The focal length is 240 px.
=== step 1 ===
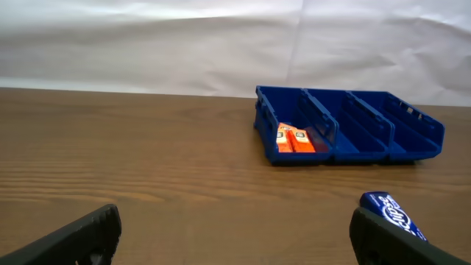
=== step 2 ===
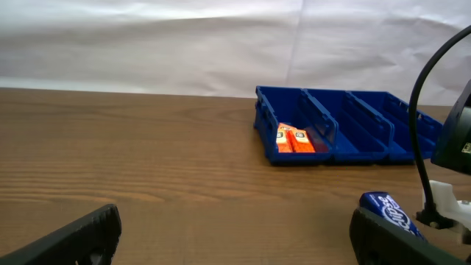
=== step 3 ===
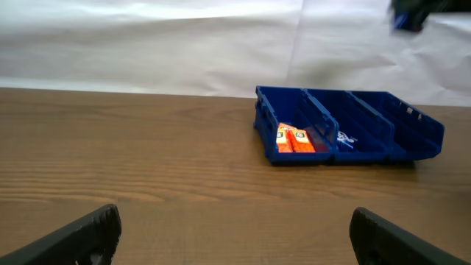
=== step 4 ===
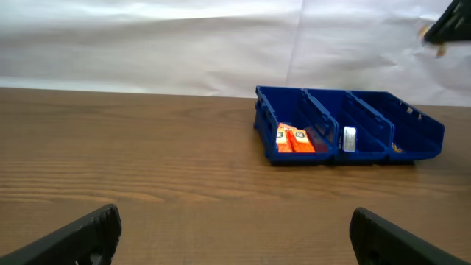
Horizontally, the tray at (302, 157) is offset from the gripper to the right.
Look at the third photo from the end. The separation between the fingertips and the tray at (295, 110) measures 42.8 cm.
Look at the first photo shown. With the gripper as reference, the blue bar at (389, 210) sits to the right.
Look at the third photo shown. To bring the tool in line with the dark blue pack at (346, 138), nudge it right.
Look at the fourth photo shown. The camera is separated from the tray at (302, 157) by 37.4 cm.
